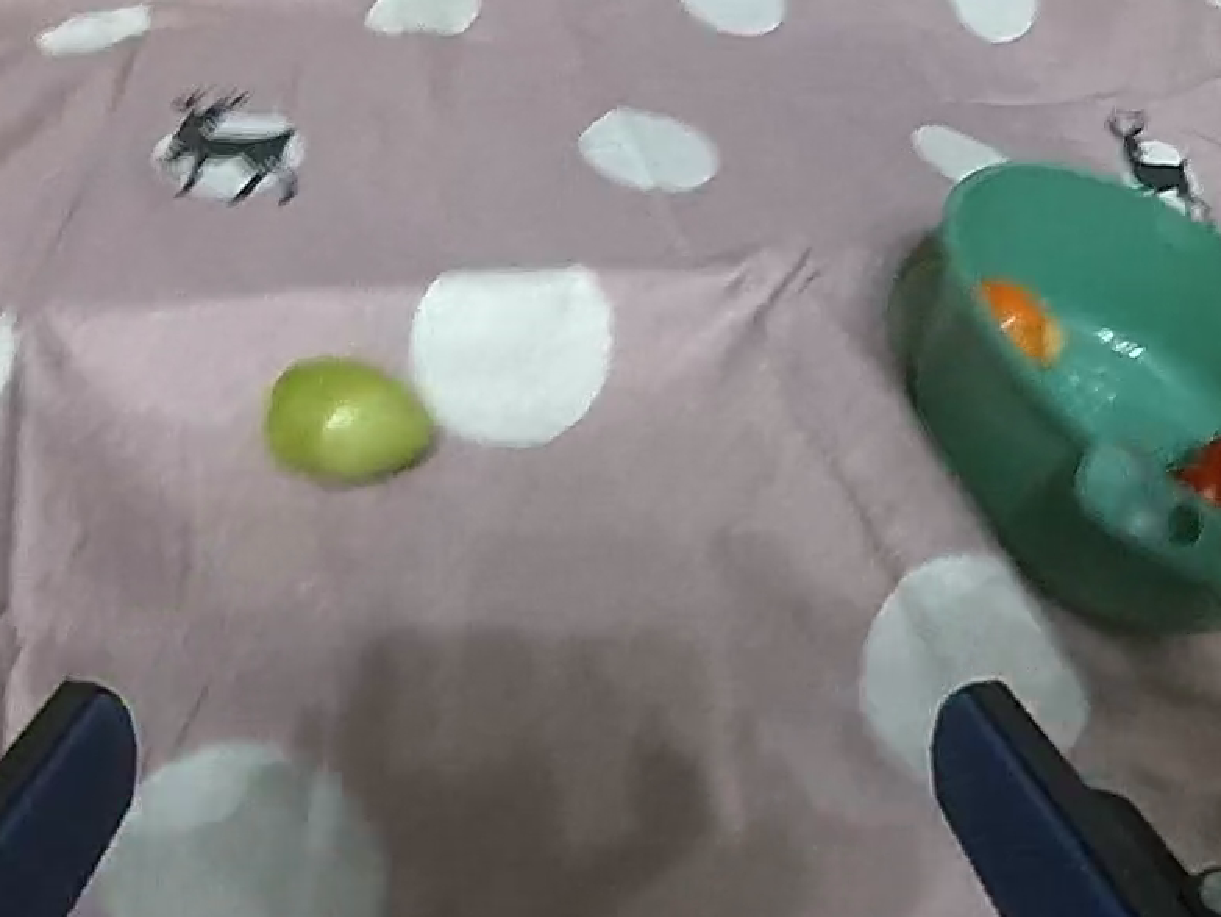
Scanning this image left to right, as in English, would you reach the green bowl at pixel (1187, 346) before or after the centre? After.
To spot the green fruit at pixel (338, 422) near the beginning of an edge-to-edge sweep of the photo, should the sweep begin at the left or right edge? Left.
